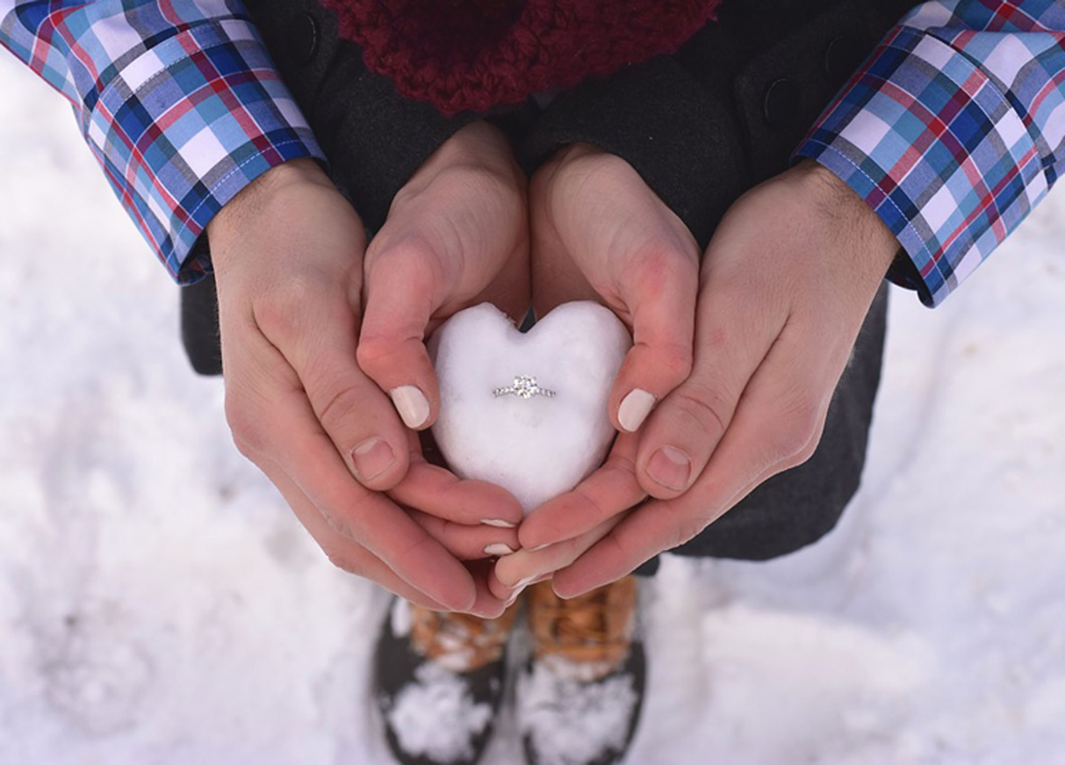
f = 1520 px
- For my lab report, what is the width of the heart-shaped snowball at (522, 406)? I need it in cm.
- About 6.5 centimeters, judging by the image.
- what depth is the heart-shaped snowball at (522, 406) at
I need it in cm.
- I'd say 47.1 centimeters.
